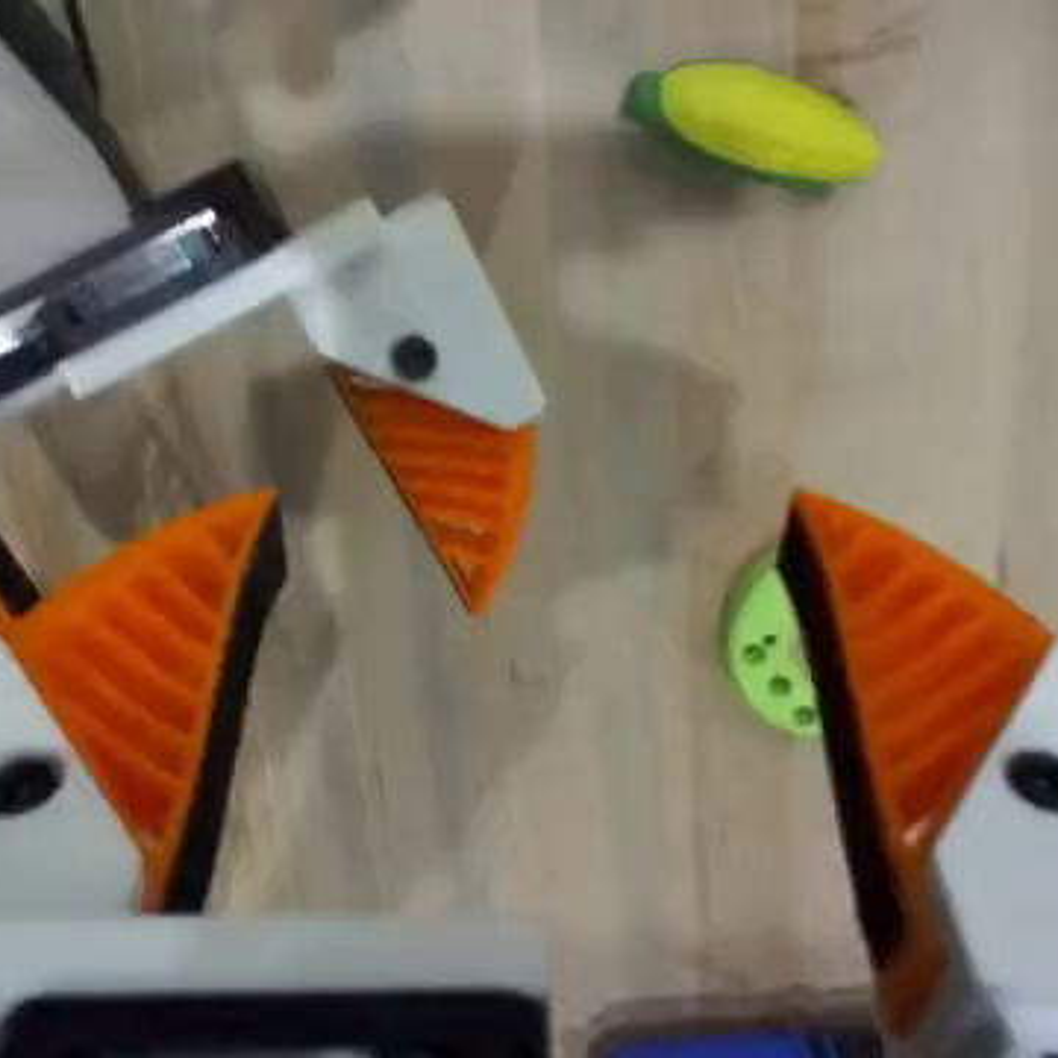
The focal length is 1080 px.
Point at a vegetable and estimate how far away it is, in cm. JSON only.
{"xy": [745, 127], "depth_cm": 36.4}
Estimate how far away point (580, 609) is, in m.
0.452
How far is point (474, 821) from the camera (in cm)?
47.9
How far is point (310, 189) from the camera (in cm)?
39.0
